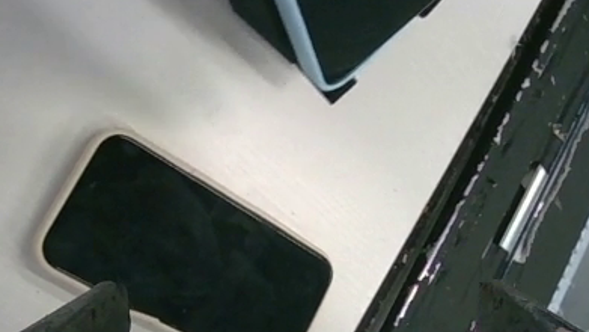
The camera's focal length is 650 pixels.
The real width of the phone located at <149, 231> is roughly 7cm.
